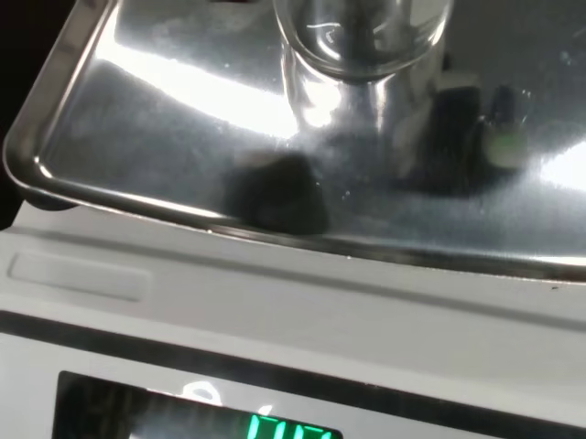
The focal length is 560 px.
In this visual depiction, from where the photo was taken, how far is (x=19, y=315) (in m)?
0.146

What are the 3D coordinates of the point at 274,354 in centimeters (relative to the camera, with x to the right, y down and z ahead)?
(-0.5, 3.3, 13.8)

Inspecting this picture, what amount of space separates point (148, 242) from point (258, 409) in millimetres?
52

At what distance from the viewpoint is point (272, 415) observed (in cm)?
13.6

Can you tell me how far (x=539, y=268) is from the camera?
131mm

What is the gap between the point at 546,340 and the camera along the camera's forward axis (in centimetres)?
13.4

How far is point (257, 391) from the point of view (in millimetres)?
136

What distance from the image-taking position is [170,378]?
139mm

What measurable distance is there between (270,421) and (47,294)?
0.067 meters

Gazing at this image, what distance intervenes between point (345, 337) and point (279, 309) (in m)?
0.018

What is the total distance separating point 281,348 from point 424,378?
0.035m

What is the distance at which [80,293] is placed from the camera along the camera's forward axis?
0.147m

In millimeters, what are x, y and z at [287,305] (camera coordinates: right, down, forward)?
(-2, 22, 142)

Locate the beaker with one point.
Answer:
(362, 55)

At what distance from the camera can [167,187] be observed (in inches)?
5.52
